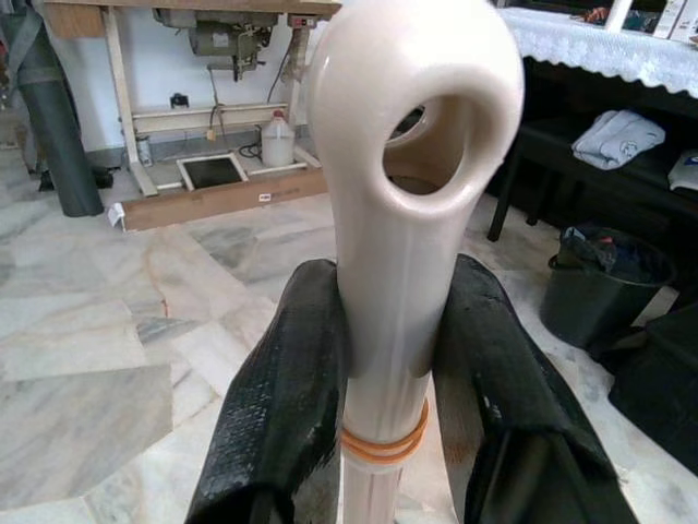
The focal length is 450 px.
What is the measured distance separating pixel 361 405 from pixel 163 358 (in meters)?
1.11

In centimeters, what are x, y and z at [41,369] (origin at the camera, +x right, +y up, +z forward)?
(-74.6, -24.5, 102.8)

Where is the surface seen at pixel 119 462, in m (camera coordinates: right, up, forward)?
(-0.481, -0.396, 0.881)

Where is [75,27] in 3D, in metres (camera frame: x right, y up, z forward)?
(-0.834, 0.699, 1.282)

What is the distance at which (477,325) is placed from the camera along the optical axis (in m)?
0.07

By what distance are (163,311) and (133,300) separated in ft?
0.33

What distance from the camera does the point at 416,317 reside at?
0.08 m

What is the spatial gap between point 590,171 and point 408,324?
141.9 centimetres

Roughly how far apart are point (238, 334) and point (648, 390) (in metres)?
0.99

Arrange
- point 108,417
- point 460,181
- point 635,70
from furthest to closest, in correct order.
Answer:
1. point 635,70
2. point 108,417
3. point 460,181

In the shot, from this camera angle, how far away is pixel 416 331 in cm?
8.0

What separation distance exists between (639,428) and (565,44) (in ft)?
3.58

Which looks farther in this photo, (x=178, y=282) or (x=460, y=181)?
(x=178, y=282)

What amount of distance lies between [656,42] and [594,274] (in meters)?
0.66

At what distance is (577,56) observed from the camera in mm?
1323

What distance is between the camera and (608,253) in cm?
115.5

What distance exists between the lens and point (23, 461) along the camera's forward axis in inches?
34.51

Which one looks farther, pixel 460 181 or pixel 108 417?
pixel 108 417

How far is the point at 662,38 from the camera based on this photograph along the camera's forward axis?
1203mm

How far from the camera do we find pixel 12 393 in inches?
38.51

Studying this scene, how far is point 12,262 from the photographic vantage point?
4.285 feet

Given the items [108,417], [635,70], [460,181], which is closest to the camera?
[460,181]

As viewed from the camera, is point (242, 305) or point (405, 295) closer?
point (405, 295)
